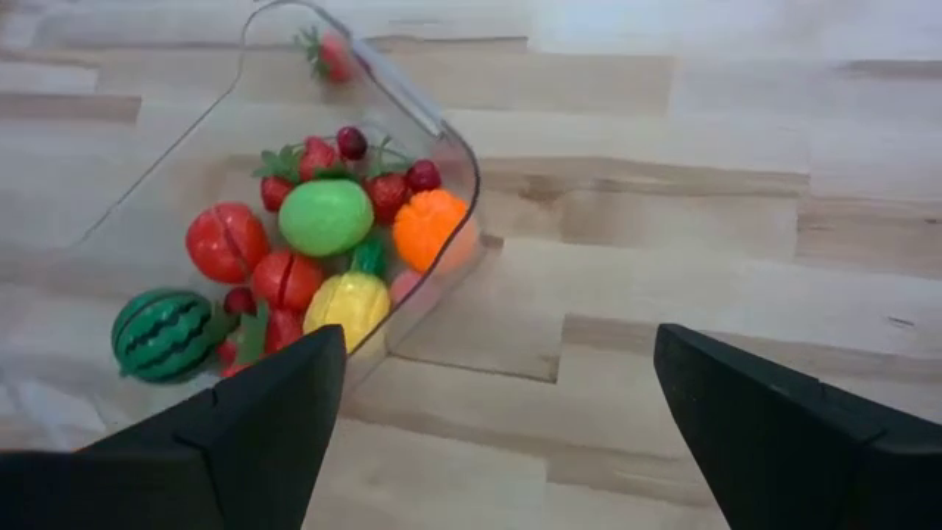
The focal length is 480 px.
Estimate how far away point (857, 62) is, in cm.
28.9
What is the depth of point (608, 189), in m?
0.307
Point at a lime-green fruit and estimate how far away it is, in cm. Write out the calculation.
Pixel: (326, 215)
Edge pixels: (278, 217), (373, 217)
Size in the image = 373 − 278 = 95 px
True size ≈ 5.7 cm
Distance = focal length × true size / size in the image = 480 × 5.7 / 95 = 28.8 cm
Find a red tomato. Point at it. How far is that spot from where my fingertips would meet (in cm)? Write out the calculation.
Where the fingertips would meet: at (516, 345), depth ≈ 10.9 cm
Red tomato: at (227, 240), depth ≈ 30.0 cm
Forward = object depth − fingertip depth = 30.0 − 10.9 = 19.1 cm
Right of the fingertips ≈ -16.3 cm
Down from the fingertips ≈ -3.3 cm
Total distance = √(forward² + right² + down²) = √(19.1² + (-16.3)² + (-3.3)²) = 25.3 cm
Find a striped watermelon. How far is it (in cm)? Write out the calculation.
Pixel: (171, 329)
Edge pixels: (171, 289), (171, 382)
Size in the image = 382 − 289 = 93 px
True size ≈ 5.8 cm
Distance = focal length × true size / size in the image = 480 × 5.8 / 93 = 29.9 cm
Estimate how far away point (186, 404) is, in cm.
6.8
